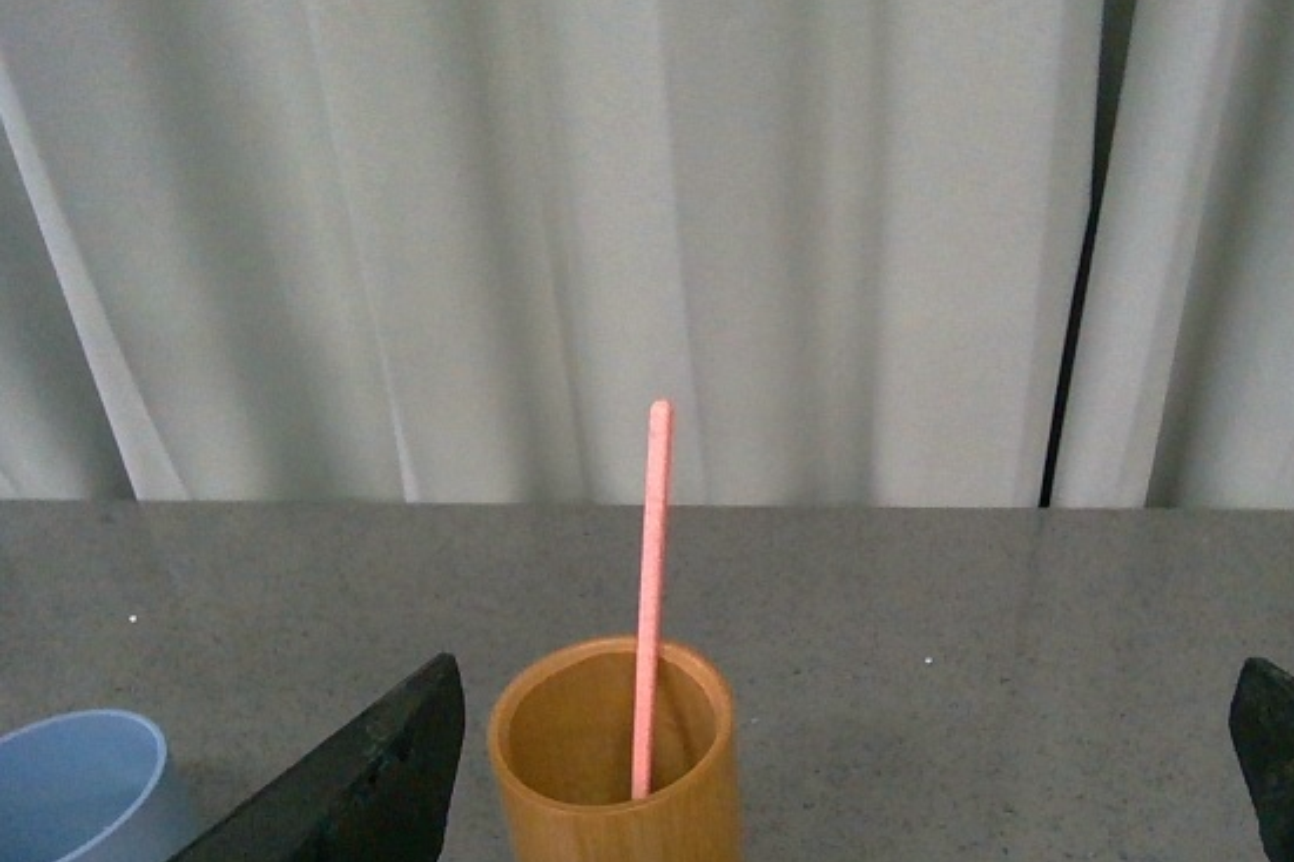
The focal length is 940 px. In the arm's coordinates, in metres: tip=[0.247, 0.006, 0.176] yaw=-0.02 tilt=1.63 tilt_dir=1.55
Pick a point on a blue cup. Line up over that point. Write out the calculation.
Blue cup: pixel (97, 806)
Where the gripper would land: below the image
Error right in the image ~ -0.264 m
Error up in the image ~ 0.177 m
Image right, in the arm's axes = (cos(yaw), sin(yaw)) = (cos(-0.02), sin(-0.02)) = (1.000, -0.020)
Image up, in the arm's axes = (-sin(yaw), cos(yaw)) = (0.020, 1.000)
Move = error right * image right + error up * image up = -0.264 * (1.000, -0.020) + 0.177 * (0.020, 1.000) = (-0.260, 0.182) m
Goal = tip + move = (0.247, 0.006) + (-0.260, 0.182) = (-0.013, 0.188) m
Length of the move = sqrt((-0.260)**2 + 0.182**2) = 0.317 m
Already lined up (within 0.02 m)? 0.317 >= 0.02, so no
